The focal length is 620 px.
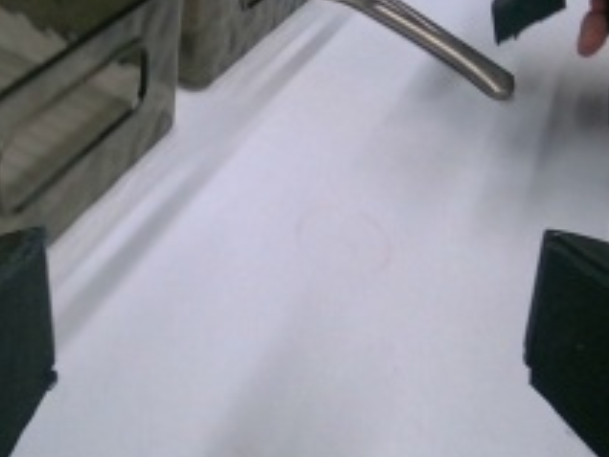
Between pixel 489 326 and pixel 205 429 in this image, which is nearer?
pixel 205 429

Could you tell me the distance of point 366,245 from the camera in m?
0.263

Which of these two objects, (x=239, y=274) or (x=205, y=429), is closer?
(x=205, y=429)

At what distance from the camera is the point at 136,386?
0.649ft

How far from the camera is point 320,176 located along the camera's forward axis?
289 mm

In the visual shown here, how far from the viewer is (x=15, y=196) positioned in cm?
19.5

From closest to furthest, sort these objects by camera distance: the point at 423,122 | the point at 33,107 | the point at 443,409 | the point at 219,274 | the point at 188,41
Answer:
1. the point at 33,107
2. the point at 443,409
3. the point at 219,274
4. the point at 188,41
5. the point at 423,122

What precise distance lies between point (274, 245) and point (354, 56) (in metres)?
0.166

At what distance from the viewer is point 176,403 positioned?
197mm

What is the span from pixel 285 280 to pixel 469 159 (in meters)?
0.129

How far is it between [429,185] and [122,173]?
14.2cm

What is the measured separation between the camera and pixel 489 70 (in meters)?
0.373

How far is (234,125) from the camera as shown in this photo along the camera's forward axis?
0.303 meters

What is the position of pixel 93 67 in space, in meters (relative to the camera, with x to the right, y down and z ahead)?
(-0.071, -0.054, 0.203)

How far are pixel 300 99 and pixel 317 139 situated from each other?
3.3 cm

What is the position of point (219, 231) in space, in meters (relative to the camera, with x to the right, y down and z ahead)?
(-0.035, 0.001, 0.253)

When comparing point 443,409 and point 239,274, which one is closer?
point 443,409

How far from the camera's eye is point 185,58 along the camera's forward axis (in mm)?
305

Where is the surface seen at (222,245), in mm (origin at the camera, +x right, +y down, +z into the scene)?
(-33, 7, 247)

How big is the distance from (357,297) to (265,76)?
0.150 metres

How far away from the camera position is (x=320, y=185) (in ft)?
0.933

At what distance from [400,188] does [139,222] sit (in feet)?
0.397

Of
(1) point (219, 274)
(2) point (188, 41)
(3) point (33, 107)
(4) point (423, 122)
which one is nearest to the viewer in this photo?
(3) point (33, 107)
